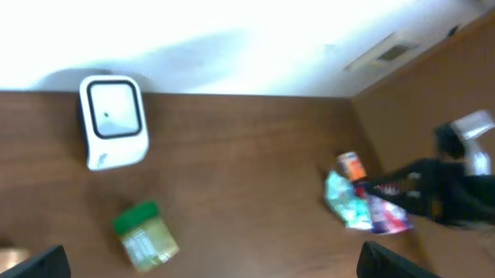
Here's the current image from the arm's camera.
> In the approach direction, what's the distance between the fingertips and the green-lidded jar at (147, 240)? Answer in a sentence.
Moving straight along its axis, the tool tip reaches the level of the green-lidded jar at (147, 240) after 226 mm.
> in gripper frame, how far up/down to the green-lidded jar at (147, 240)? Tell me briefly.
The gripper should go 198 mm down.
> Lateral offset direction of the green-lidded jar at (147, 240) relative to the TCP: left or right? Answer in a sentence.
The lateral correction needed for the green-lidded jar at (147, 240) is to the left.
